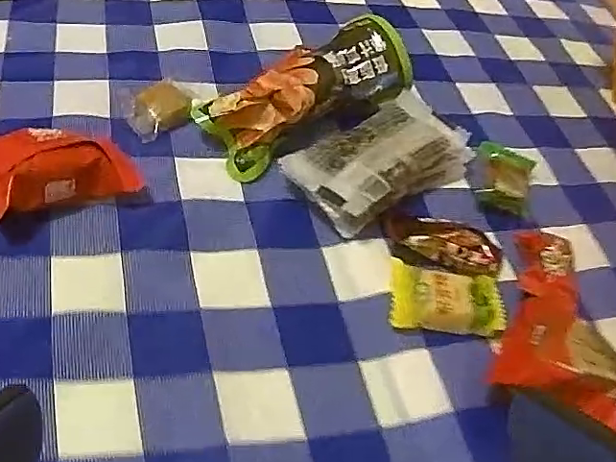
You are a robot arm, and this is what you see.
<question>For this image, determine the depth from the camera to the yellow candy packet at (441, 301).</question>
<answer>~26.6 cm.</answer>
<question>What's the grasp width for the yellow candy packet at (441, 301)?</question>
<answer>~2.3 cm.</answer>
